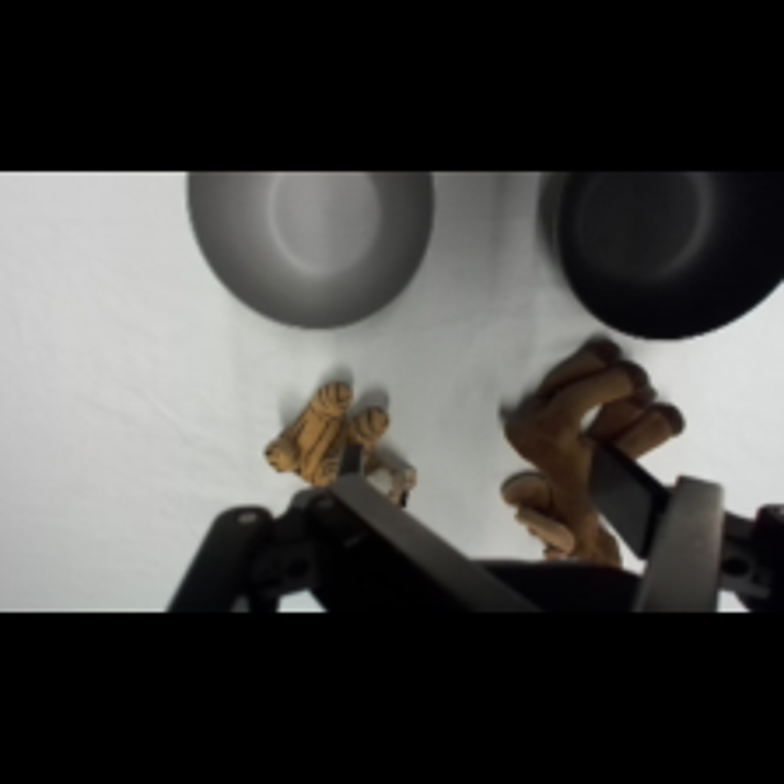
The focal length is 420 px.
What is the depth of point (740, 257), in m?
0.327
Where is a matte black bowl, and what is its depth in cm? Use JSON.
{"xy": [649, 253], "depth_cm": 35.3}
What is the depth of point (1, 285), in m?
0.381
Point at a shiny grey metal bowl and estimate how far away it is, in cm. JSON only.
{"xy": [299, 250], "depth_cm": 36.5}
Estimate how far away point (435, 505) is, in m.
0.436
